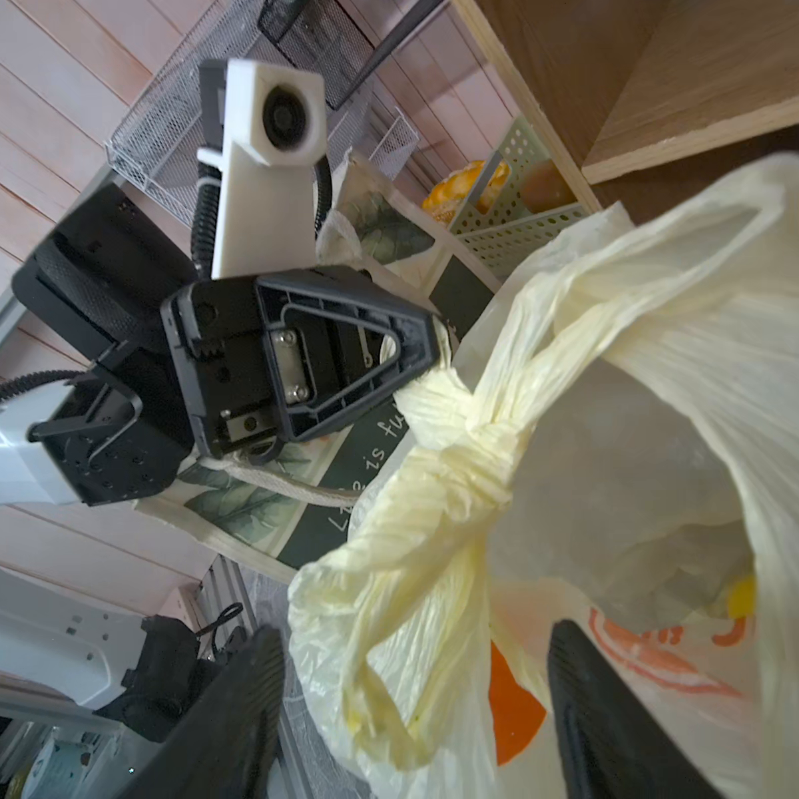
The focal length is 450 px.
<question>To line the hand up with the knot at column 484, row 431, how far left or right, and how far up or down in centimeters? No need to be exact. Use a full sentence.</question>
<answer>The gripper is lined up with the knot at column 484, row 431 once it moves 2 cm to the right and 3 cm up.</answer>
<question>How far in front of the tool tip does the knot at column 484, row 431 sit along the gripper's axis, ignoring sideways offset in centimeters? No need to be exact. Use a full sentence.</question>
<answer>The gripper's remaining advance to be level with the knot at column 484, row 431 is 3 cm.</answer>
